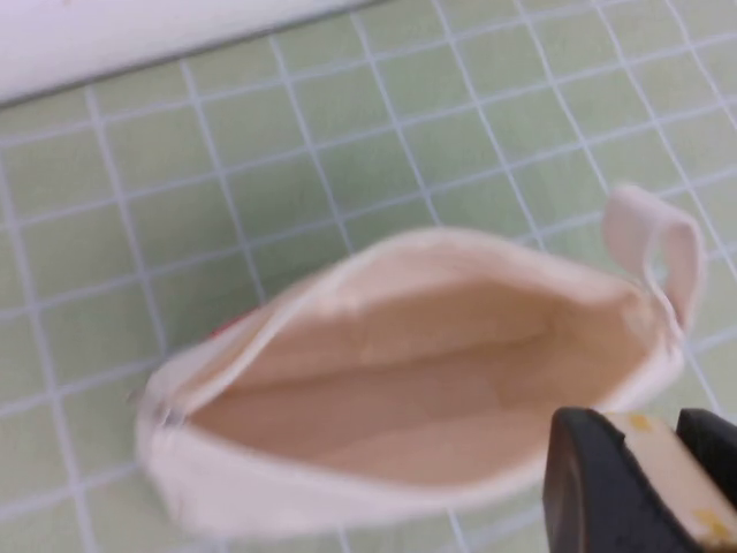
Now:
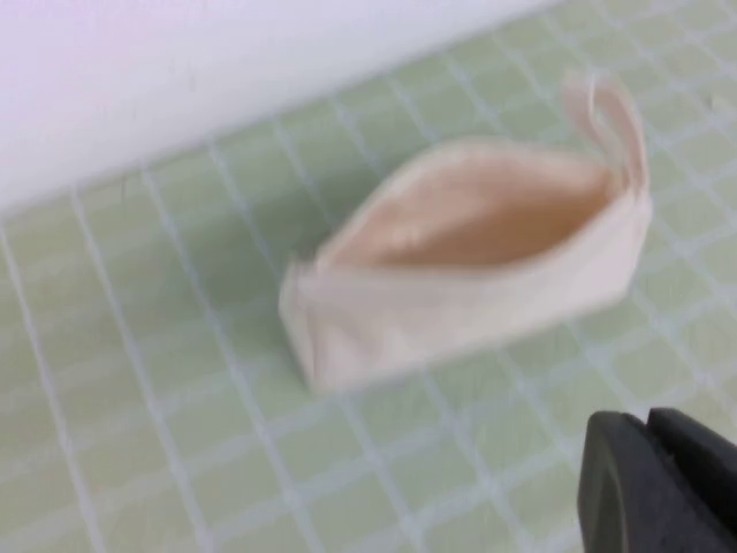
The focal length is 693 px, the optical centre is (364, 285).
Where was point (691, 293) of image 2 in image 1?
[688, 399]
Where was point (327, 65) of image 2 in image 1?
out of view
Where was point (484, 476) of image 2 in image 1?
out of view
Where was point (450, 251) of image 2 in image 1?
[396, 327]
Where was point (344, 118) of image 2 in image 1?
[287, 74]
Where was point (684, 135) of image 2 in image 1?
[718, 170]
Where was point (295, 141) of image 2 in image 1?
[213, 100]
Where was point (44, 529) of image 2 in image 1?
out of view
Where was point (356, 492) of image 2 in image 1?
out of view
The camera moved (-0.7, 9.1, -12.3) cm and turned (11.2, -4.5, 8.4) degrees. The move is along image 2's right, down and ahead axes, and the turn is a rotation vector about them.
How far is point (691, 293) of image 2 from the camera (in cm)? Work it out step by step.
Same point in image 1: (688, 399)
Lens distortion: small
Without the rotation = (688, 399) rotated by (-11.2, 4.5, -8.4) degrees = (800, 494)
Shift in y = 494 - 293 = 201 px
Pixels from centre = 494 - 285 = 209 px
Depth = (focal length * move down - pixels from centre * move ahead) / shift = (693 * 9.1 - 209 * (-12.3)) / 201 = (6306.3 - (-2570.7)) / 201 = 8877 / 201 = 44.2 cm
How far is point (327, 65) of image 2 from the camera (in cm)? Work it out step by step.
Same point in image 1: out of view, so can't triangulate
Depth by eye: about 50.7 cm
